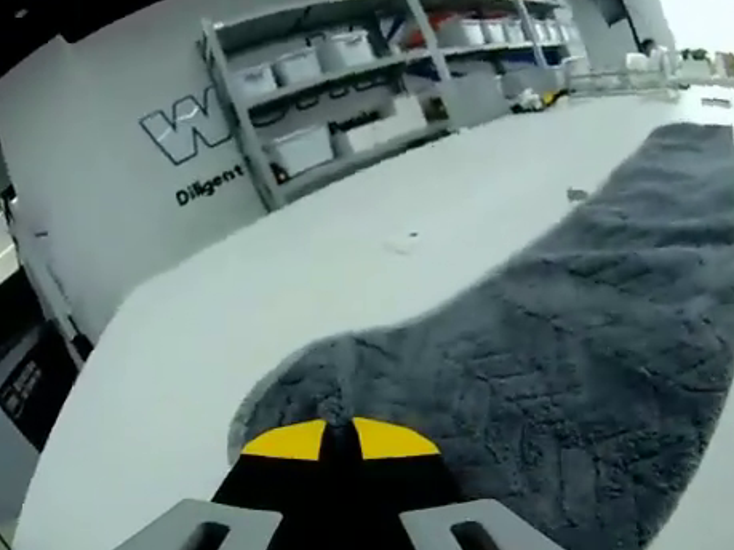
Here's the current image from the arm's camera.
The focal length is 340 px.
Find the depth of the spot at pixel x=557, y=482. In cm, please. 8.3 centimeters
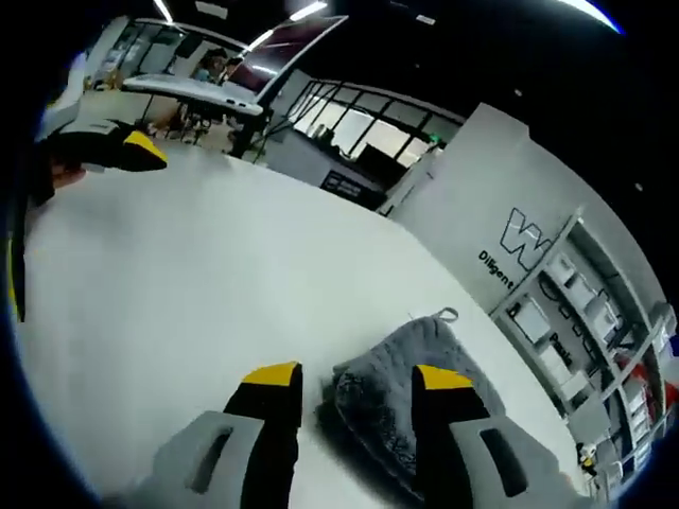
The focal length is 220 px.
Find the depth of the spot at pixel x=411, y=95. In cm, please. 322.1 centimeters
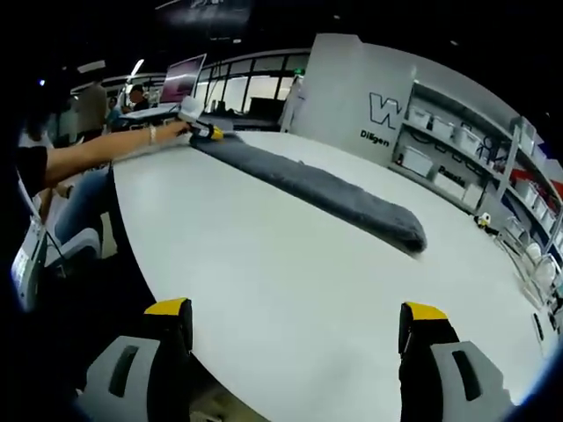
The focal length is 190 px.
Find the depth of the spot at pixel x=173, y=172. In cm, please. 33.2 centimeters
